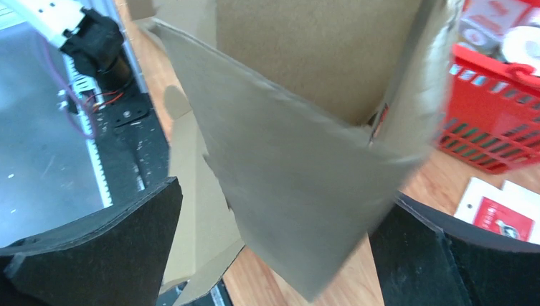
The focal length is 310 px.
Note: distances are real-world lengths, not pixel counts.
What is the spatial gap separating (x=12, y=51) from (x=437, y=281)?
0.83m

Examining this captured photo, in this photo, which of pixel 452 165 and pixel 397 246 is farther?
pixel 452 165

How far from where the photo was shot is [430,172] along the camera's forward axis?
512 mm

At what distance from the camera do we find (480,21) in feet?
1.53

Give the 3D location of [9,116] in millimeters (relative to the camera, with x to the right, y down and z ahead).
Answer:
(-489, -69, 571)

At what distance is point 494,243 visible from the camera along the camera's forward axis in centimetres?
6.9

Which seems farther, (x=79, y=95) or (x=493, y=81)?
(x=79, y=95)

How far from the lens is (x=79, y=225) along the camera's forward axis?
89mm

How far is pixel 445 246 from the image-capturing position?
0.08 m

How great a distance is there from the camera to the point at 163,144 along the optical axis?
0.54 m

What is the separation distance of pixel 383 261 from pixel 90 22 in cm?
53.2

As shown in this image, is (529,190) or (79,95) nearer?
(529,190)

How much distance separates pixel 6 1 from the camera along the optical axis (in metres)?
0.41

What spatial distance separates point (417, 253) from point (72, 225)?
102 mm

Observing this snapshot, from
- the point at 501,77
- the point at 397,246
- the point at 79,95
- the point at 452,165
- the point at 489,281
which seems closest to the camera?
the point at 489,281

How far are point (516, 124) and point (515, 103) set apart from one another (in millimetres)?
45

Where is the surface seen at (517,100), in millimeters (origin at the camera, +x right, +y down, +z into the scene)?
(277, -59, 339)

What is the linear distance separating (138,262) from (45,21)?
483 mm

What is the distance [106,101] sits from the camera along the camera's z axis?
0.57 meters

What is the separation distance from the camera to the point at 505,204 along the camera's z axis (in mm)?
481

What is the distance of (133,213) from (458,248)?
9.2 cm

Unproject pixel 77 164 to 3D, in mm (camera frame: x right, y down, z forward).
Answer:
(-333, 20, 530)

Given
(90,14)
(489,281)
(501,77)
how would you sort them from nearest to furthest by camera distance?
1. (489,281)
2. (501,77)
3. (90,14)
